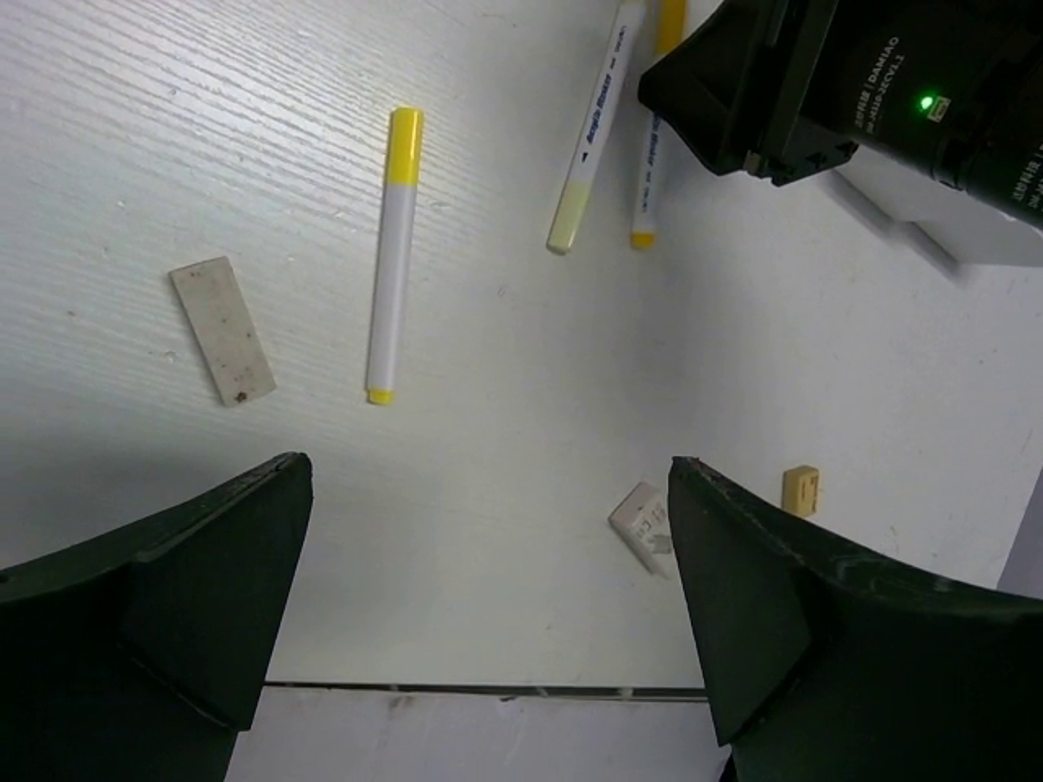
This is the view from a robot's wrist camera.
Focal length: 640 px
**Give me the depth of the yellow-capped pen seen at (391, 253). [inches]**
The depth is 10.7 in.

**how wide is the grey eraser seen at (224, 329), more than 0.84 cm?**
Yes

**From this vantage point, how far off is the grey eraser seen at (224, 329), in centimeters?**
Depth: 23.7 cm.

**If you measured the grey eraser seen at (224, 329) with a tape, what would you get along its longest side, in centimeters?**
It's 5.5 cm long.

